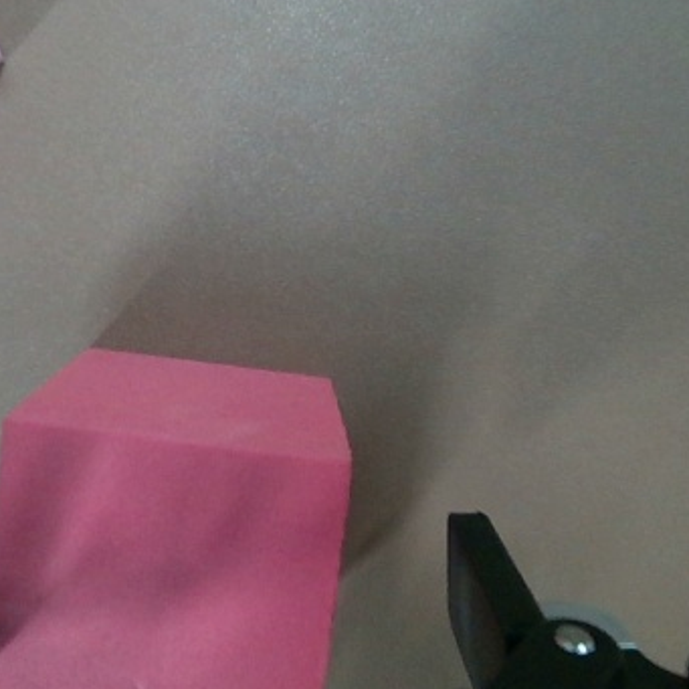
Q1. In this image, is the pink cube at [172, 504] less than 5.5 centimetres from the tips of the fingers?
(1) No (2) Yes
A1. 2

